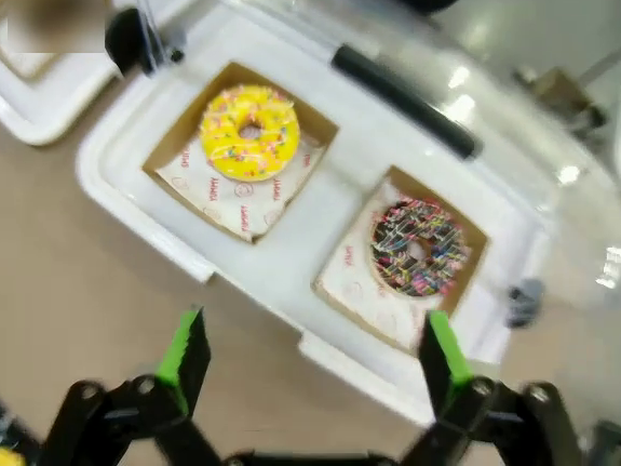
Determine if the sprinkled donut at (418, 222) sits right or left of the yellow donut at (241, 158) in the picture.
A. left
B. right
Answer: B
is the yellow donut at (241, 158) less than 20 cm across
A. No
B. Yes
Answer: B
